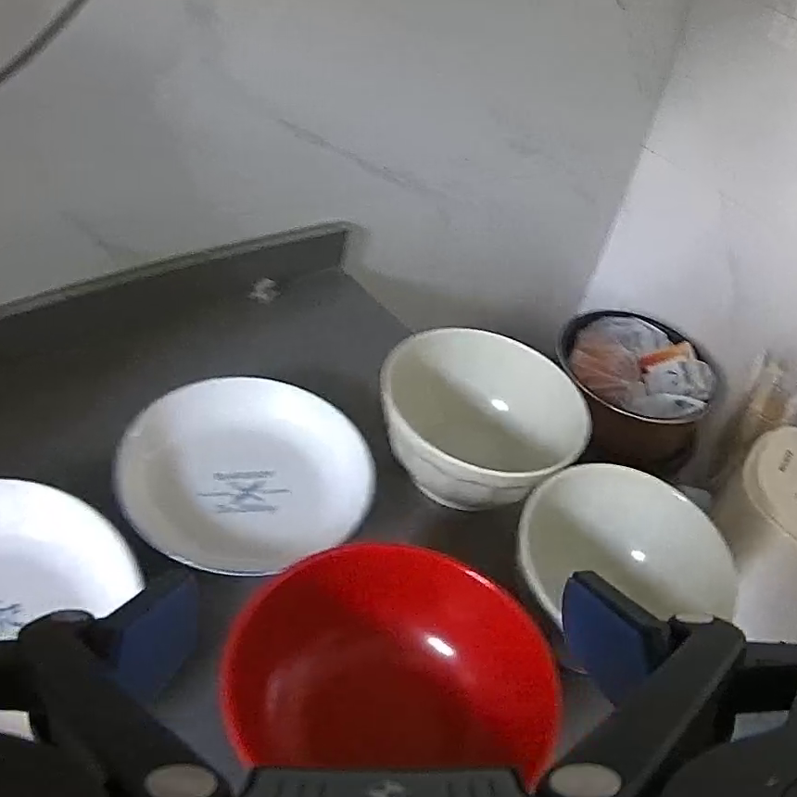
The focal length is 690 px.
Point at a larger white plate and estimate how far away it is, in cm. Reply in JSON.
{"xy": [239, 474], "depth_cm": 49.1}
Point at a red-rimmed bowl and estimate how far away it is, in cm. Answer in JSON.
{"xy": [378, 654], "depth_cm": 38.7}
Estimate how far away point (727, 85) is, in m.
0.826
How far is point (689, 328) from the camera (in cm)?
102.6
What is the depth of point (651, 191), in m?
1.001
